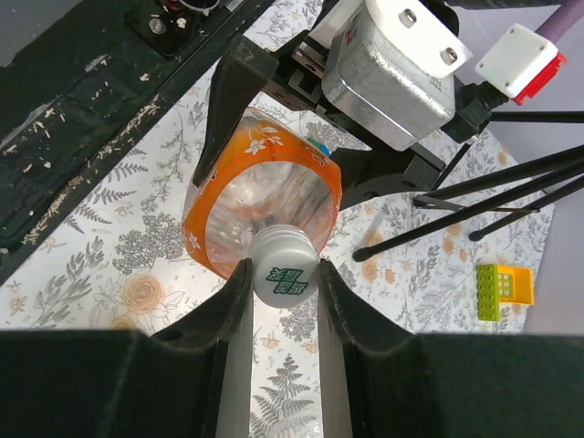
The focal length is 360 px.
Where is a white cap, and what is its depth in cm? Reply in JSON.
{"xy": [283, 255], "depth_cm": 13.7}
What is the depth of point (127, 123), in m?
0.42
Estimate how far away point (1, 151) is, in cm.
35.1
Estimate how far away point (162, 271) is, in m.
0.40
